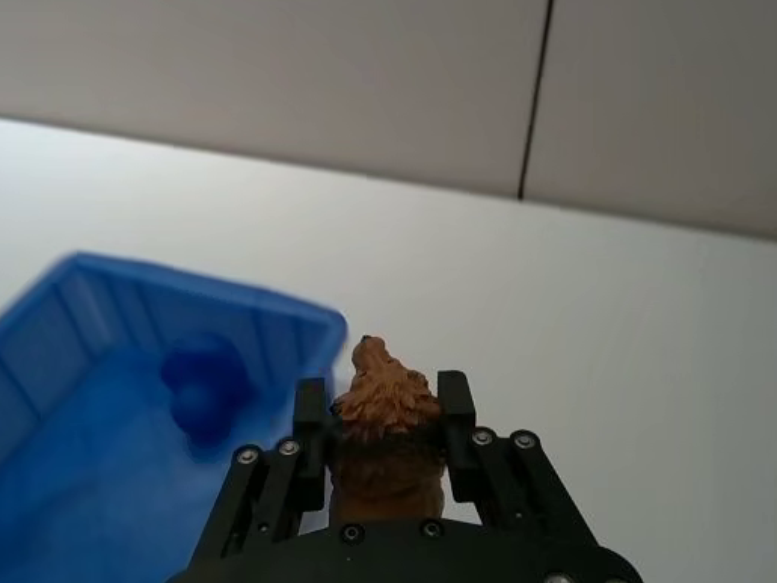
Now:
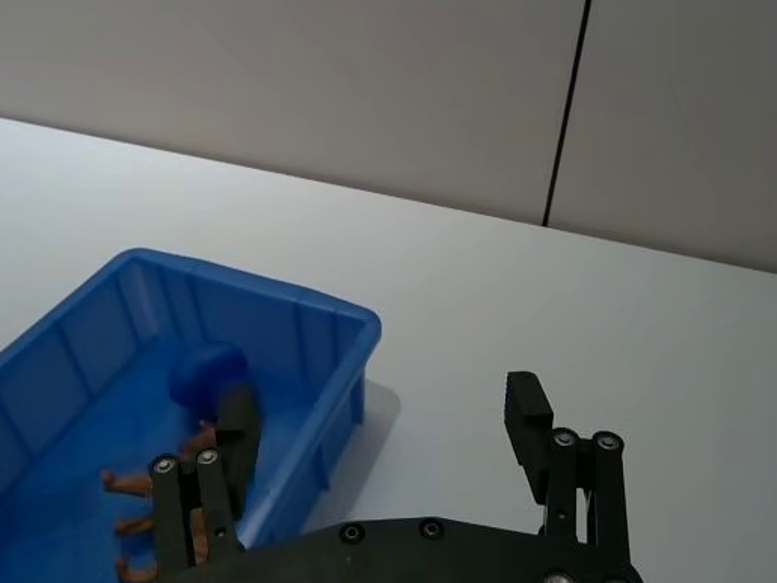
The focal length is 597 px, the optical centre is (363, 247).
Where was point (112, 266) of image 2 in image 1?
[51, 277]
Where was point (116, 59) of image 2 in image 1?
[52, 41]
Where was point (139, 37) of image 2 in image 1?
[74, 15]
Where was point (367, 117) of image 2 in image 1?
[326, 92]
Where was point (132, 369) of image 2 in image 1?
[83, 383]
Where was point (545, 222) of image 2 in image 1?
[520, 193]
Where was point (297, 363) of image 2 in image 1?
[261, 367]
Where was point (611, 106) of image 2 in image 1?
[584, 70]
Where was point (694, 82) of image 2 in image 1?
[671, 41]
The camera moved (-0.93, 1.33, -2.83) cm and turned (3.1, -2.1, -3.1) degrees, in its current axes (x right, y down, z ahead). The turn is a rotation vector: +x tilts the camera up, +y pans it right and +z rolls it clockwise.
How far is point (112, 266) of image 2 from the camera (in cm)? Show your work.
Same point in image 1: (51, 277)
Lens distortion: small
With the camera's turn undone = (51, 277) rotated by (-3.1, 2.1, 3.1) degrees = (75, 293)
Disparity in x = 75 - 112 = -37 px
Pixels from centre = 75 - 363 = -288 px
Depth = (focal length * move right - pixels from centre * move ahead) / disparity = (597 * (-0.93) - (-288) * (-2.83)) / (-37) = (-555.21 - 815.04) / (-37) = -1370.25 / (-37) = 37.0 cm
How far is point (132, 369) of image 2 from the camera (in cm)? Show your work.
Same point in image 1: (83, 383)
Lens distortion: small
With the camera's turn undone = (83, 383) rotated by (-3.1, 2.1, 3.1) degrees = (98, 400)
Disparity in x = 98 - 132 = -34 px
Pixels from centre = 98 - 363 = -265 px
Depth = (focal length * move right - pixels from centre * move ahead) / disparity = (597 * (-0.93) - (-265) * (-2.83)) / (-34) = (-555.21 - 749.95) / (-34) = -1305.16 / (-34) = 38.4 cm
